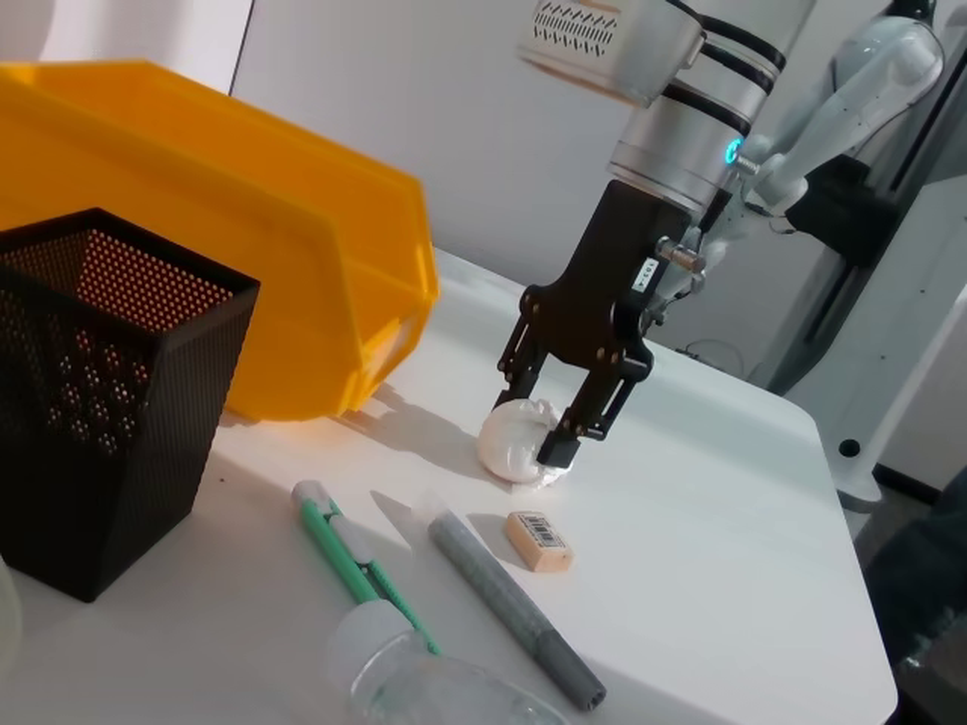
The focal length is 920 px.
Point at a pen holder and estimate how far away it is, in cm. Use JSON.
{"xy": [123, 325], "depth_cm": 28.7}
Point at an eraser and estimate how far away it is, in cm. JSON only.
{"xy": [546, 552], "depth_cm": 43.9}
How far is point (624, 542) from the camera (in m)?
0.497
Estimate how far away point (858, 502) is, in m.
2.031
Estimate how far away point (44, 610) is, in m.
0.317
